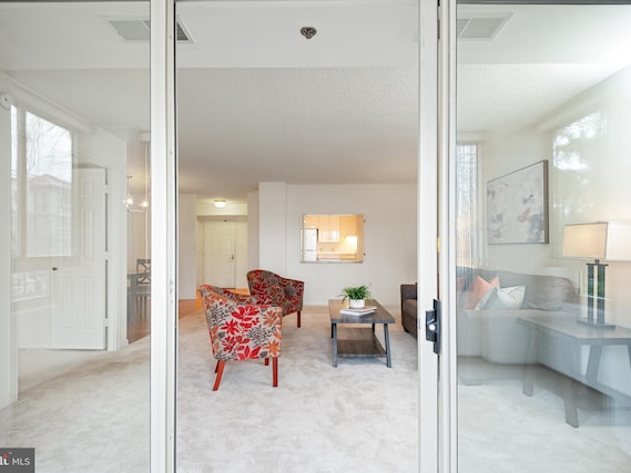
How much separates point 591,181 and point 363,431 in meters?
1.83

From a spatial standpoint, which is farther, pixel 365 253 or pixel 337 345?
pixel 365 253

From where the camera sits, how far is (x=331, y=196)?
6.56 m

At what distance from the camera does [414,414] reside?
234cm

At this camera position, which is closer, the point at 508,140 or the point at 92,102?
the point at 508,140

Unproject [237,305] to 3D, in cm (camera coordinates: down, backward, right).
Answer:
(58, -283, -65)

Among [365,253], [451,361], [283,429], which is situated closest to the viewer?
[451,361]

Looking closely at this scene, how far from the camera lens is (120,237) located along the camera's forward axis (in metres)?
1.39

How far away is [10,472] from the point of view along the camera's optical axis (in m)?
1.56

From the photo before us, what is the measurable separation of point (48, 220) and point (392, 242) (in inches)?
224

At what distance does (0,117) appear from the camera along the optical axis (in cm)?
174

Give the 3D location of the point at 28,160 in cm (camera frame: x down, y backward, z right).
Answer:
(-39, -172, -147)

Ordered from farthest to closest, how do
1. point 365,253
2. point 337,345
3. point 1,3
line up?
point 365,253
point 337,345
point 1,3

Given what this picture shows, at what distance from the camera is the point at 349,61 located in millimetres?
2035

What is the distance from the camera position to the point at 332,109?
9.90ft

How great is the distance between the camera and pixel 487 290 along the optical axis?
1242mm

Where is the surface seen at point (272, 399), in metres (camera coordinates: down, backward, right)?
(1.26, -2.60, -0.33)

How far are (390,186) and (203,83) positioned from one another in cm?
464

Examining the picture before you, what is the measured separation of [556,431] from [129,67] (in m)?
2.32

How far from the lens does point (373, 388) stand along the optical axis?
279 cm

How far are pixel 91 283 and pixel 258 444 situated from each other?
132cm

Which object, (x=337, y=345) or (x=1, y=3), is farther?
(x=337, y=345)

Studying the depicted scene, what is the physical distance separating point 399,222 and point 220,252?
525 centimetres
